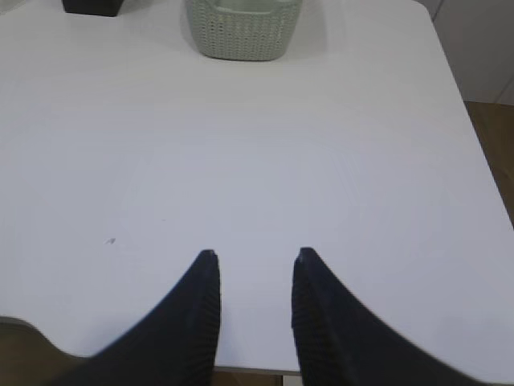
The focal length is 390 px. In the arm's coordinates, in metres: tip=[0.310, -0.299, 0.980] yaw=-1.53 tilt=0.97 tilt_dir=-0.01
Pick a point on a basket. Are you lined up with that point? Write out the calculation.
Basket: at (236, 30)
Going straight down, the gripper lands at: (230, 355)
Error right in the picture ≈ 0.000 m
Error up in the picture ≈ 0.358 m
Picture right, in the arm's axes = (cos(yaw), sin(yaw)) = (cos(-1.53), sin(-1.53)) = (0.041, -0.999)
Picture up, in the arm's axes = (-sin(yaw), cos(yaw)) = (0.999, 0.041)
Move = error right × picture right + error up × picture up = 0.000 × (0.041, -0.999) + 0.358 × (0.999, 0.041) = (0.358, 0.015) m
Target = tip + move = (0.310, -0.299) + (0.358, 0.015) = (0.668, -0.284) m
Length of the move = √(0.358² + 0.015²) = 0.358 m
Lined up (within 0.02 m)? 0.358 ≥ 0.02, so no
